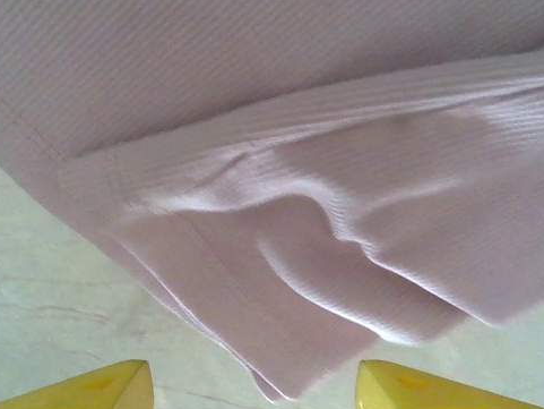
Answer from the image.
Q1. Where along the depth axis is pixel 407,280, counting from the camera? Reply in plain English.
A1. It's 14.0cm away.

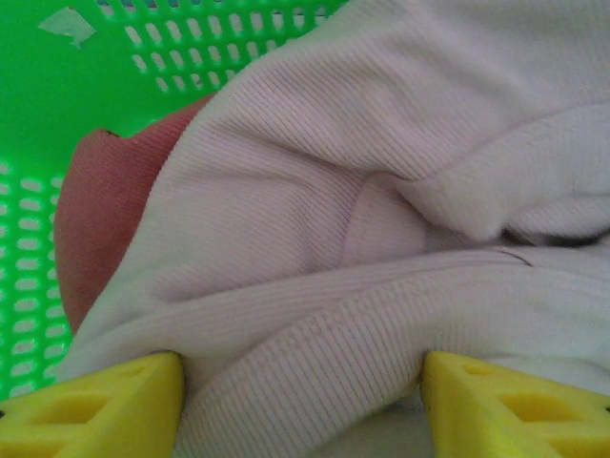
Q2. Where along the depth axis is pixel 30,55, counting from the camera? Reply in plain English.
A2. It's 11.6cm away.

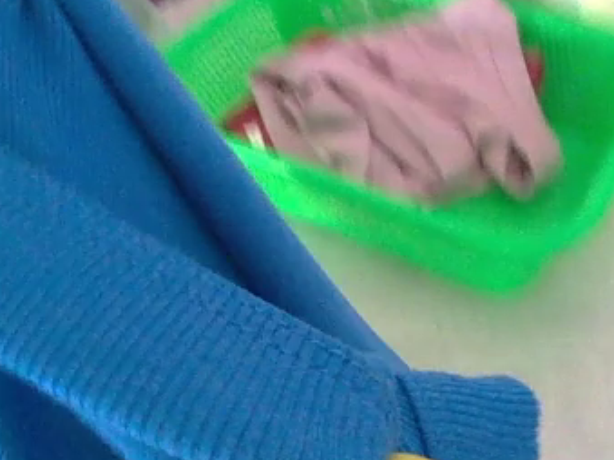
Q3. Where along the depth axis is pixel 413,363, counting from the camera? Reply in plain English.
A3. It's 48.0cm away.

